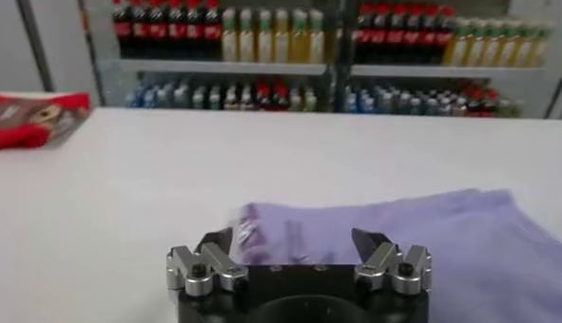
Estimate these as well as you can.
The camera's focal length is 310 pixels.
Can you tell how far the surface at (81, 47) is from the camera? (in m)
1.806 m
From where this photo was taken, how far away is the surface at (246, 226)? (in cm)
31.9 cm
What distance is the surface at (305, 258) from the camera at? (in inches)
11.5 in
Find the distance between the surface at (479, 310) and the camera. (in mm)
243 mm
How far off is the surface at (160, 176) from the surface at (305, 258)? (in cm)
21.7 cm
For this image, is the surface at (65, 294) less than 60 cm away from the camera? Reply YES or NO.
YES
